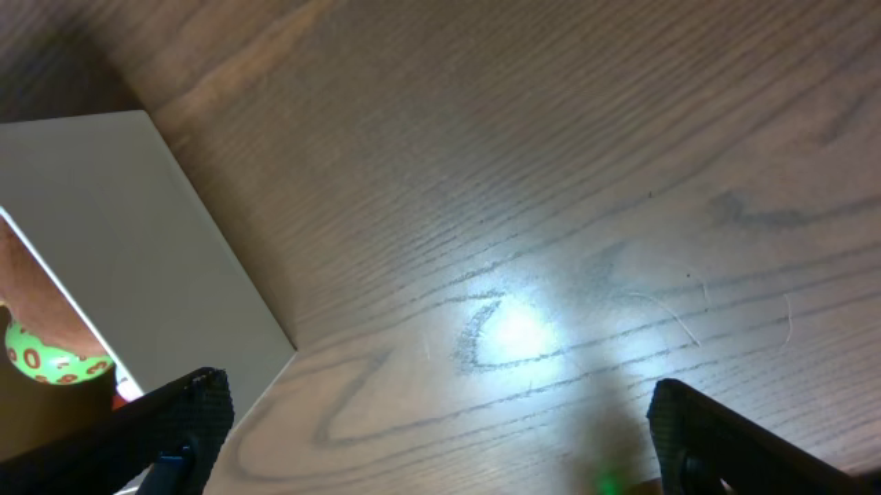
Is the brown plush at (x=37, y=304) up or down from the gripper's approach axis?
down
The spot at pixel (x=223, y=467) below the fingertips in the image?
yes
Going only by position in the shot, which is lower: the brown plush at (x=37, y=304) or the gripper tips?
the gripper tips
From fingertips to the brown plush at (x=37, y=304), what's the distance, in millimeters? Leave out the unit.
234
